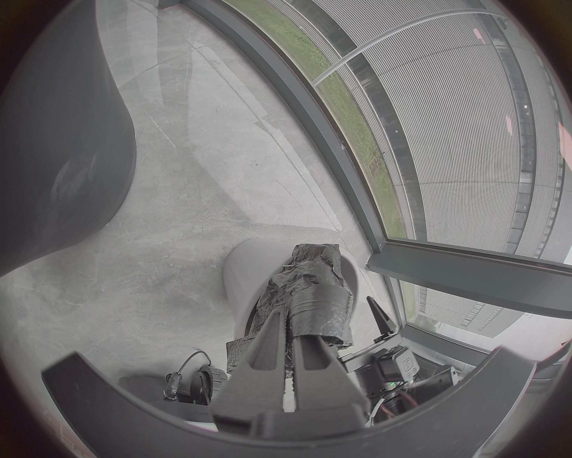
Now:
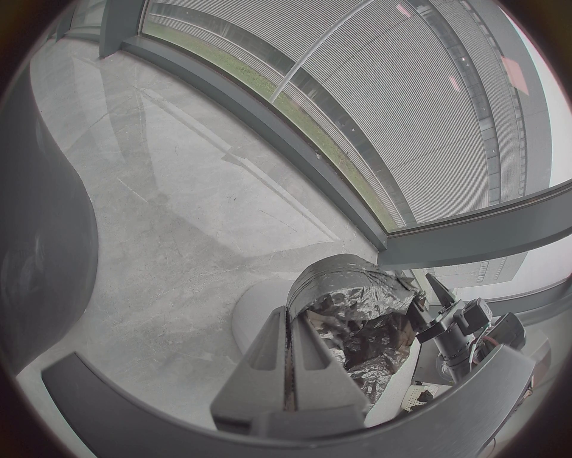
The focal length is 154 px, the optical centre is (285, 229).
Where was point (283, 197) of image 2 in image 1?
[299, 174]
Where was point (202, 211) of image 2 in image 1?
[227, 167]
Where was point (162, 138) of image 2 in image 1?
[207, 96]
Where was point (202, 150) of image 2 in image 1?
[240, 115]
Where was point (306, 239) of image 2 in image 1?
[308, 217]
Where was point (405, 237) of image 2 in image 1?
[404, 249]
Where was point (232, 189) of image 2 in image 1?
[257, 155]
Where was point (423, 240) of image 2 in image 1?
[417, 257]
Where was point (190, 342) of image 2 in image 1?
[187, 269]
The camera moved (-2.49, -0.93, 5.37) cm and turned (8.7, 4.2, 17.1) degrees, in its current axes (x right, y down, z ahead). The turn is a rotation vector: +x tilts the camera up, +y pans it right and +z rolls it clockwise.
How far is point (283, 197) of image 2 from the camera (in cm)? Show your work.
In image 1: (299, 174)
Lens distortion: small
Without the rotation = (299, 174) rotated by (-8.7, -4.2, -17.1) degrees = (275, 199)
Parallax in x = 275 - 283 = -8 px, too small to triangulate
Depth ≈ 40.1 cm
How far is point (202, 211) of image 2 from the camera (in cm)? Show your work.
In image 1: (227, 167)
Lens distortion: too large to triangulate
Depth ≈ 28.3 cm
